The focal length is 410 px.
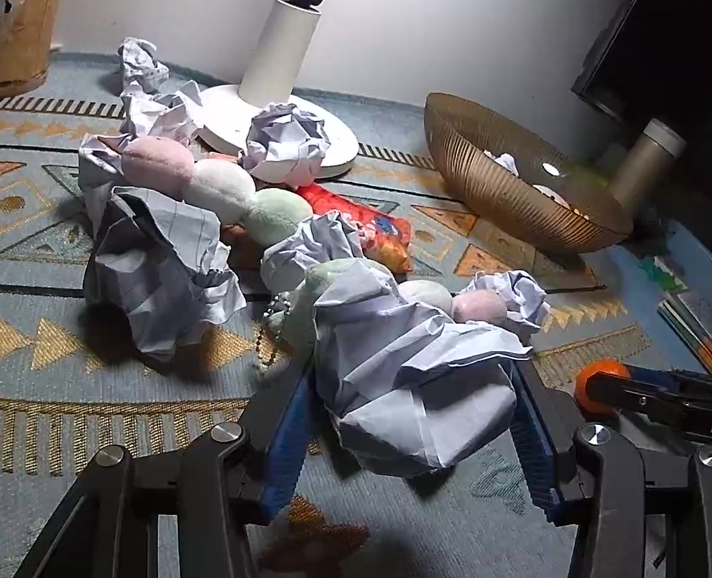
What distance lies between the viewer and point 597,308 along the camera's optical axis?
35.8 cm

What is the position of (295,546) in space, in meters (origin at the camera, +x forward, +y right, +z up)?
(0.130, -0.025, -0.095)

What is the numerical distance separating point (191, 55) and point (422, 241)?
0.307 m

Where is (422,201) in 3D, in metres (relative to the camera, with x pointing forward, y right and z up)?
(0.373, 0.061, 0.081)

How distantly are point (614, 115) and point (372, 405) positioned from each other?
586mm

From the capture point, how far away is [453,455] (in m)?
0.087

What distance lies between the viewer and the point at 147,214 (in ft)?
0.476

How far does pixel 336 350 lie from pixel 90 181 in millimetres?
174

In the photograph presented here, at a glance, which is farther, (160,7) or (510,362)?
(160,7)

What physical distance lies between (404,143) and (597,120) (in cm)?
42.9

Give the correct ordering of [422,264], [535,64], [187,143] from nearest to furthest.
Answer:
[187,143] < [422,264] < [535,64]

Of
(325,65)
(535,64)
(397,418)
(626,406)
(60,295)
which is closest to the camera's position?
(397,418)

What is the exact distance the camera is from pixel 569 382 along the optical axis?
0.843 ft

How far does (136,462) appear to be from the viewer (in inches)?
3.04

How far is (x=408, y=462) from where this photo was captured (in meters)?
0.088

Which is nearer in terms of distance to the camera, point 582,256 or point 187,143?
point 187,143

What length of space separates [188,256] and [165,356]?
0.045 metres

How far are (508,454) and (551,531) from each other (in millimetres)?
49

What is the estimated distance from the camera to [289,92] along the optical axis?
14.05 inches

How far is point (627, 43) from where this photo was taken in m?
0.374

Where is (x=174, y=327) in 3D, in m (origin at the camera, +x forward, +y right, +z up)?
(0.157, -0.075, -0.017)

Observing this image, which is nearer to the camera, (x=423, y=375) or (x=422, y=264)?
(x=423, y=375)

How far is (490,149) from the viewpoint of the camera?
50.5 cm
